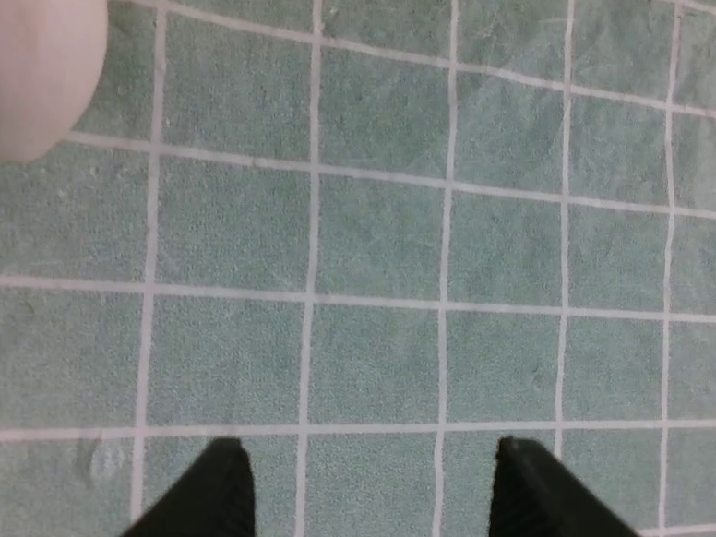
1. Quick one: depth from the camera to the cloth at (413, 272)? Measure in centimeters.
About 26.7 cm.
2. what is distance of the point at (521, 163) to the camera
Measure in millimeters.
About 288 mm.
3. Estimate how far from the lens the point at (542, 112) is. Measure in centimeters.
About 29.3 cm.
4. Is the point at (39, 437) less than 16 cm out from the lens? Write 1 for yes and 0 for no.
0
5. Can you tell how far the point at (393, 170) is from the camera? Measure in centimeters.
About 26.5 cm.
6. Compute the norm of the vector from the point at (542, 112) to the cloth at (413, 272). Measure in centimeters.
About 7.7 cm.
